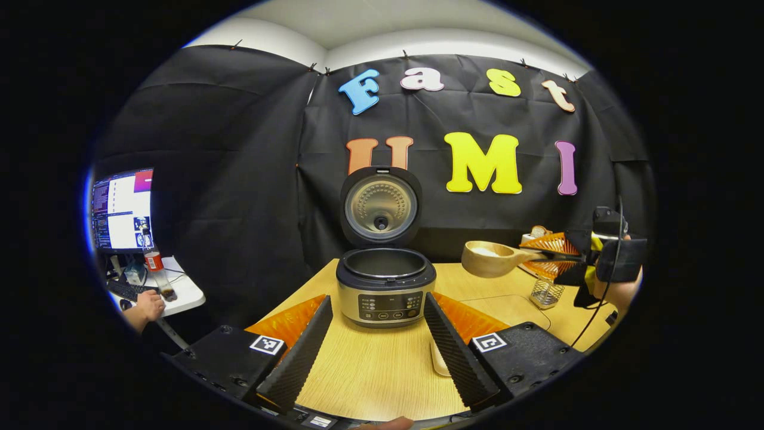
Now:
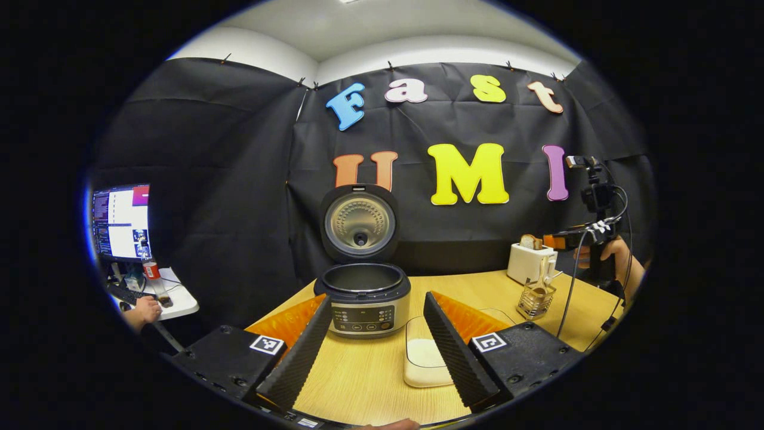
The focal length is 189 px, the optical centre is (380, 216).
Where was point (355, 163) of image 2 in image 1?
[369, 147]
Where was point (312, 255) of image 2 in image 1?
[322, 241]
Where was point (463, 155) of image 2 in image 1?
[479, 144]
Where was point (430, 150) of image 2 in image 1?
[446, 138]
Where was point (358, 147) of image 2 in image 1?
[372, 132]
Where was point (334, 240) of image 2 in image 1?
[353, 224]
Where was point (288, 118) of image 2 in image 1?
[299, 102]
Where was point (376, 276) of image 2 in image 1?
[400, 261]
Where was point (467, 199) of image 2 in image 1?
[481, 188]
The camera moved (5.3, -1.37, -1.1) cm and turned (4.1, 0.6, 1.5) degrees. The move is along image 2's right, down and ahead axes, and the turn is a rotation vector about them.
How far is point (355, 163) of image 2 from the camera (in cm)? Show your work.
Match in image 1: (369, 147)
Lens distortion: too large to triangulate
Depth by eye ≈ 85.9 cm
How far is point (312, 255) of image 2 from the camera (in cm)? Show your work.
Match in image 1: (322, 241)
Lens distortion: small
Corrected for the turn = (322, 241) rotated by (-4.1, -0.6, -1.5) degrees = (320, 257)
Parallax in x = 320 - 312 = 8 px, too small to triangulate
Depth by eye ≈ 91.9 cm
